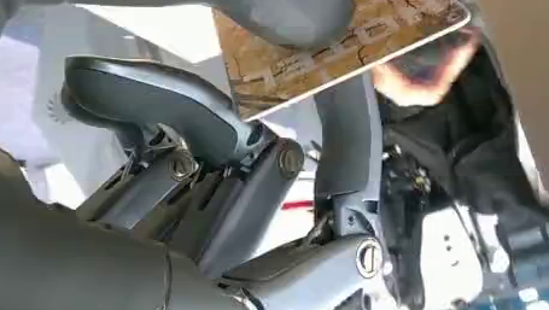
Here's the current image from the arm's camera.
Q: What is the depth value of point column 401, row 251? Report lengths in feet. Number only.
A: 6.7
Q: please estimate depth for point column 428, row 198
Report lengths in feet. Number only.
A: 7.0
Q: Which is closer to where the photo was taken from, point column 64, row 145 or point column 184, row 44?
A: point column 184, row 44
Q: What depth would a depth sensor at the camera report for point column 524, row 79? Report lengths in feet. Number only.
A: 1.0
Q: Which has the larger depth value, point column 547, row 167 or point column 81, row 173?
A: point column 81, row 173
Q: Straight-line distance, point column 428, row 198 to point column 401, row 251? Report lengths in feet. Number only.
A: 0.8
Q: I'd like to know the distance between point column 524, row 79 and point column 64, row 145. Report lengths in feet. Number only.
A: 4.4
